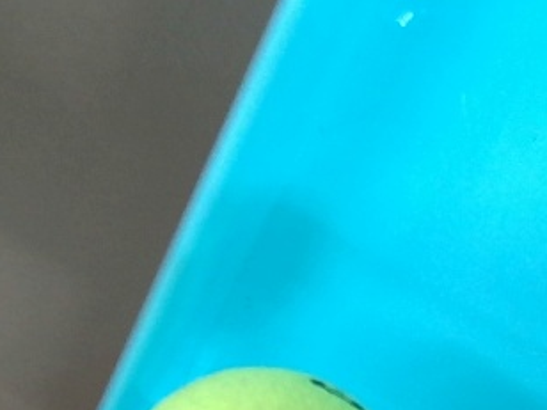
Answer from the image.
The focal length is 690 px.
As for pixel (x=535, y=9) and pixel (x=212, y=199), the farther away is pixel (x=212, y=199).
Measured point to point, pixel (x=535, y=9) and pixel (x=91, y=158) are 17.6 centimetres apart.
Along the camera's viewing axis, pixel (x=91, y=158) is 28.3 centimetres out.
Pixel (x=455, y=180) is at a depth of 25.6 centimetres.
